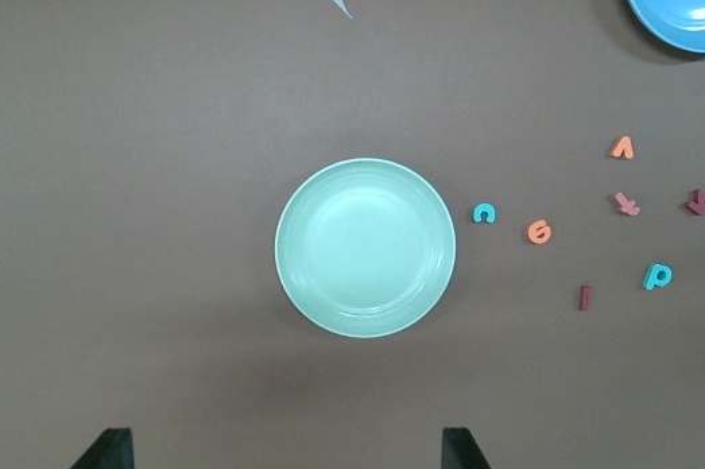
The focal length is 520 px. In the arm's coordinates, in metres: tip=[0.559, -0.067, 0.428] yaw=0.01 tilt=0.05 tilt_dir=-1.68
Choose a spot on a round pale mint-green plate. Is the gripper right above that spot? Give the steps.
Round pale mint-green plate: at (364, 232)
Spot straight below the gripper: (315, 245)
Offset right in the picture: about 0.055 m
Offset up in the picture: about 0.012 m
Picture right, in the arm's axes = (cos(yaw), sin(yaw)) = (cos(0.01), sin(0.01)) = (1.000, 0.010)
Picture up, in the arm's axes = (-sin(yaw), cos(yaw)) = (-0.010, 1.000)
Move = offset right * picture right + offset up * picture up = 0.055 * (1.000, 0.010) + 0.012 * (-0.010, 1.000) = (0.055, 0.013) m
Goal = tip + move = (0.559, -0.067) + (0.055, 0.013) = (0.614, -0.054) m
Length of the move = sqrt(0.055^2 + 0.013^2) = 0.057 m
Lined up (within 0.02 m)? 0.057 >= 0.02, so no
